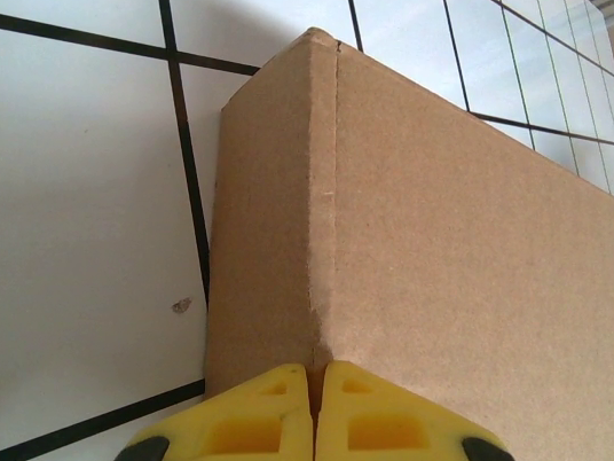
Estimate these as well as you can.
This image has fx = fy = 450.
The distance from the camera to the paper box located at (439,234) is 13.0cm.
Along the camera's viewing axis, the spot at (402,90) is 13.1cm out.
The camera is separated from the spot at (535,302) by 15.8cm.
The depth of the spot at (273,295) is 10.7cm.
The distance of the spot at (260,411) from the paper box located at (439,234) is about 7.9cm.
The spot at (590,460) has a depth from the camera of 16.5cm.
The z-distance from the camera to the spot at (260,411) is 7.2cm.
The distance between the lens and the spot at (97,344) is 11.2cm.
